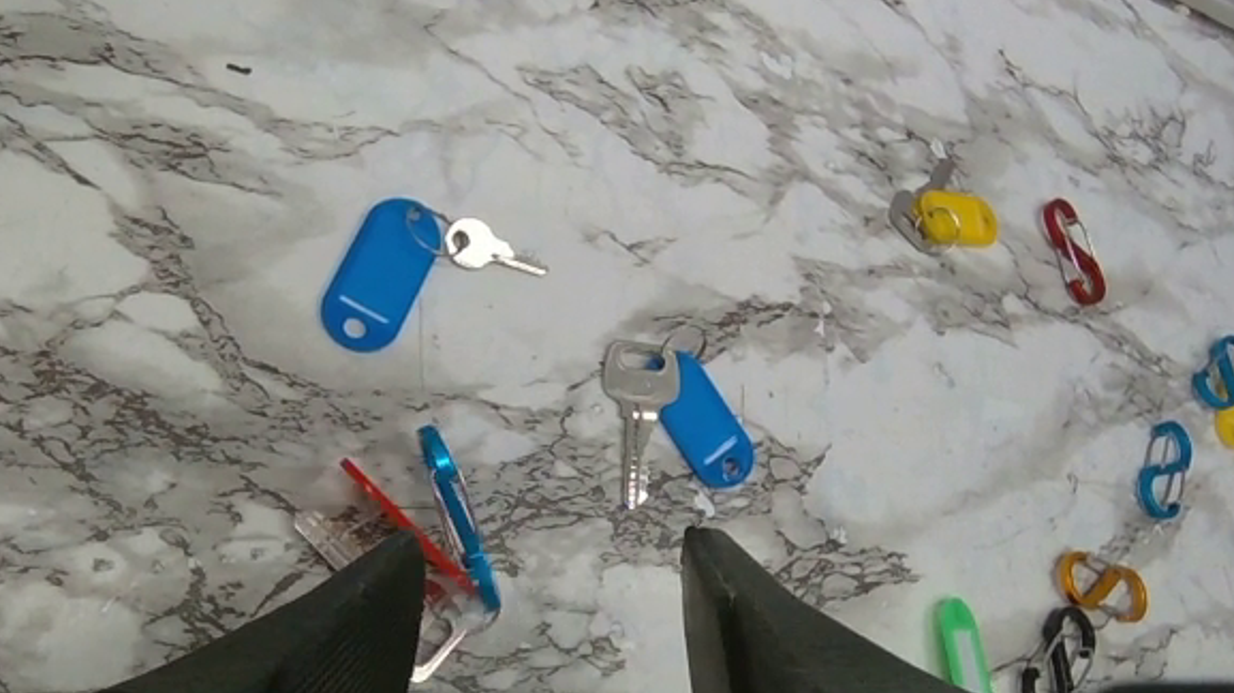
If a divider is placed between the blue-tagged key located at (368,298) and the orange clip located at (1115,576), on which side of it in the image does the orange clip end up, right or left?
Right

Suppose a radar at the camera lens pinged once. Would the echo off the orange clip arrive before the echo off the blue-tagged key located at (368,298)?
No

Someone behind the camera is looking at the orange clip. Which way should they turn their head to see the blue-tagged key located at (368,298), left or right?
Left

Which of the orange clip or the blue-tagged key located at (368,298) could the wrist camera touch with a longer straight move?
The orange clip

